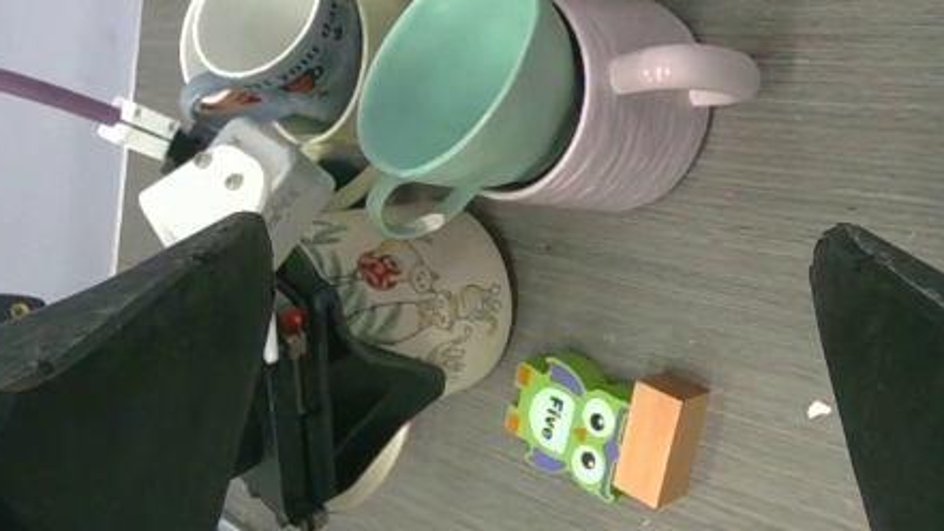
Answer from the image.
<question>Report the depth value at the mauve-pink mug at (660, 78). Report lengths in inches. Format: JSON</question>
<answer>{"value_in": 13.5}</answer>
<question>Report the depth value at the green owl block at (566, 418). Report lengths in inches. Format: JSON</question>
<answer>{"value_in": 17.1}</answer>
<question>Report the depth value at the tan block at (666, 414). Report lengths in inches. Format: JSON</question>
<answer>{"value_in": 15.5}</answer>
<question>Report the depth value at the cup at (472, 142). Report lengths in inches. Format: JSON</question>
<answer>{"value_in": 12.9}</answer>
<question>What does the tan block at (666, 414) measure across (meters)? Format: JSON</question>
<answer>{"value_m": 0.033}</answer>
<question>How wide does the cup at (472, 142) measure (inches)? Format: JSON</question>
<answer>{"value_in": 3.6}</answer>
